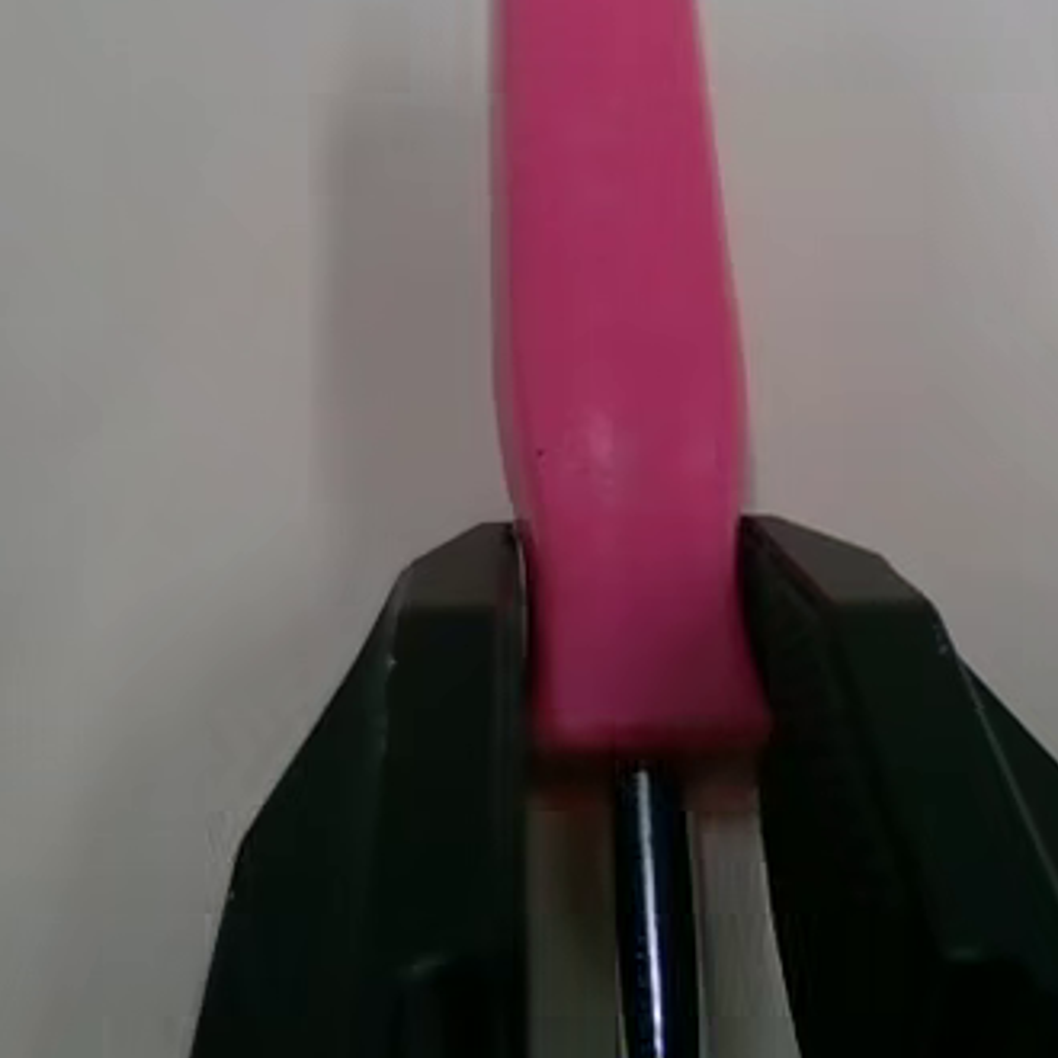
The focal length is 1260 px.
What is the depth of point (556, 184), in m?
0.103
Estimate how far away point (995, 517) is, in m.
0.111
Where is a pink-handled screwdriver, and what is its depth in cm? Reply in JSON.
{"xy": [613, 453], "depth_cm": 9.2}
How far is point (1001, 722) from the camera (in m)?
0.072
